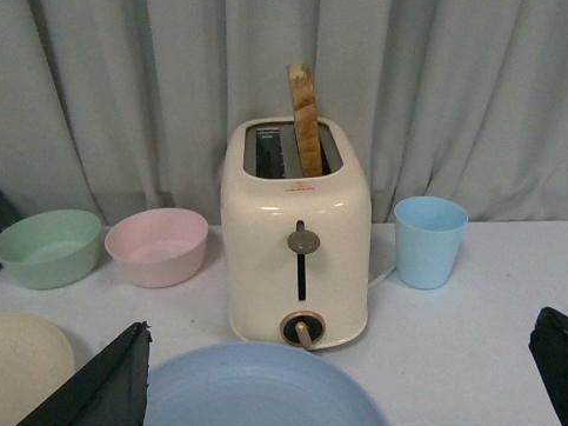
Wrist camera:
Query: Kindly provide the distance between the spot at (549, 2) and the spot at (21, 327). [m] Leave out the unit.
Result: 0.62
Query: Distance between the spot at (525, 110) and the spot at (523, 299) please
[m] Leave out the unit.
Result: 0.22
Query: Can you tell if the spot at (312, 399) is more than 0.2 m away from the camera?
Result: yes
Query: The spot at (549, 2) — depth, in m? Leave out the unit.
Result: 0.48
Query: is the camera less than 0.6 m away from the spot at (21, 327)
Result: yes
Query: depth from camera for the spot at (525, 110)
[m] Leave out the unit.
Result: 0.54
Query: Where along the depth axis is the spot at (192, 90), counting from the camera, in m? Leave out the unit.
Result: 0.52
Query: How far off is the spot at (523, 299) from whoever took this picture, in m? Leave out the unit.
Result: 0.50
